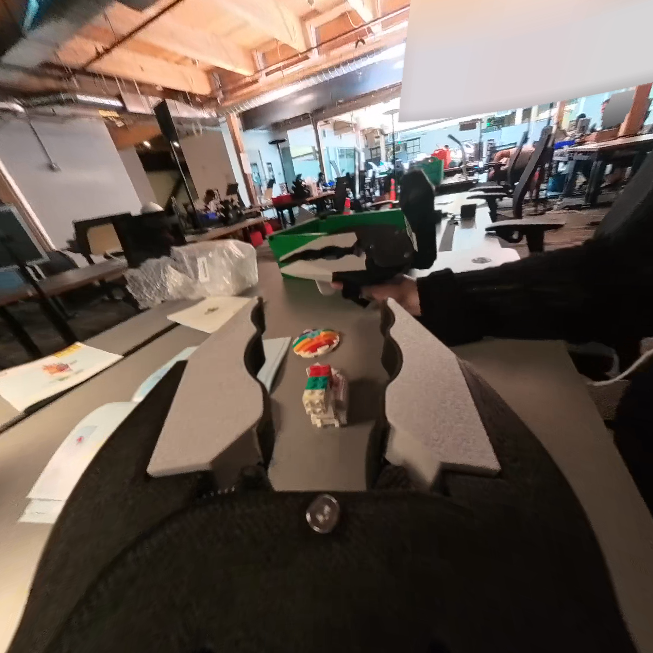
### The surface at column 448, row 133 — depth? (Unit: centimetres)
463.0 cm

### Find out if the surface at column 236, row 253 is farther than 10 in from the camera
Yes

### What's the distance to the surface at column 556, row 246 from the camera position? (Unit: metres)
2.885 m

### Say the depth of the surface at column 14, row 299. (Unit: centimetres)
161.3 cm

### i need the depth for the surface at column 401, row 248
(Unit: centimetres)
33.5 cm

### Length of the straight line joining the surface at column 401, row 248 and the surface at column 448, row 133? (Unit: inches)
224.0 in

